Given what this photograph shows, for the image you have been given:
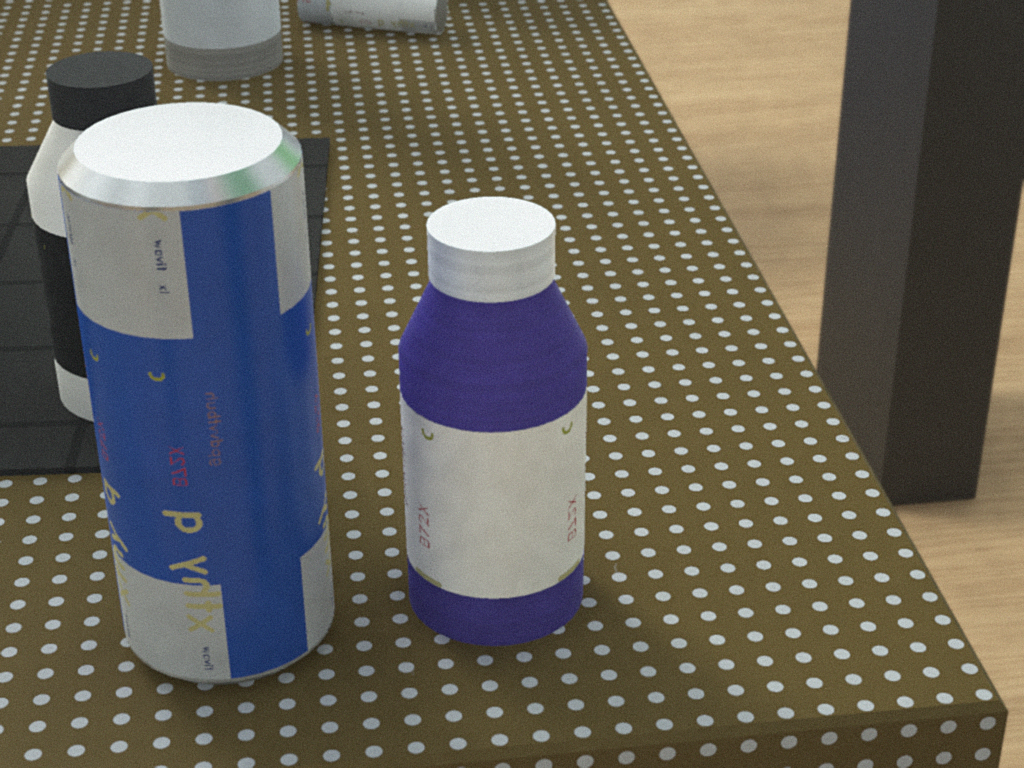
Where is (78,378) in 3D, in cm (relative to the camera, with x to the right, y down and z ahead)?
(-13.0, -0.2, 53.2)

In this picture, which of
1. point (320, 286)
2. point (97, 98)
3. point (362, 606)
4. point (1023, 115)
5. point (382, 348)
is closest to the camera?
point (362, 606)

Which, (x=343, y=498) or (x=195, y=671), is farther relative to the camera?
(x=343, y=498)

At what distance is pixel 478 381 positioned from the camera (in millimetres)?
409

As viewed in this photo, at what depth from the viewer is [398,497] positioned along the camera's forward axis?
0.51m

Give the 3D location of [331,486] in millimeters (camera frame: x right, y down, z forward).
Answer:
(-52, 30, 510)

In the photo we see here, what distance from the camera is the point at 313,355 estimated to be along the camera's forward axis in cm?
41.0

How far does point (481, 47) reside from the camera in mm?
833

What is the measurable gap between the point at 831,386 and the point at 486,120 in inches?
52.20

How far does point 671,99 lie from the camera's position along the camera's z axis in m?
2.92

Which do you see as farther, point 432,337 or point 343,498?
point 343,498

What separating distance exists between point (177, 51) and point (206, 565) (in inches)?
17.23

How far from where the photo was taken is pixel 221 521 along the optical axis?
15.97 inches

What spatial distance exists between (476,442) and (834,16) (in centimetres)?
300.6

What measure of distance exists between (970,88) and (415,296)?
1.16m

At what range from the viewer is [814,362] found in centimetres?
215.6

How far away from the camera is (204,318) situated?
0.38 meters
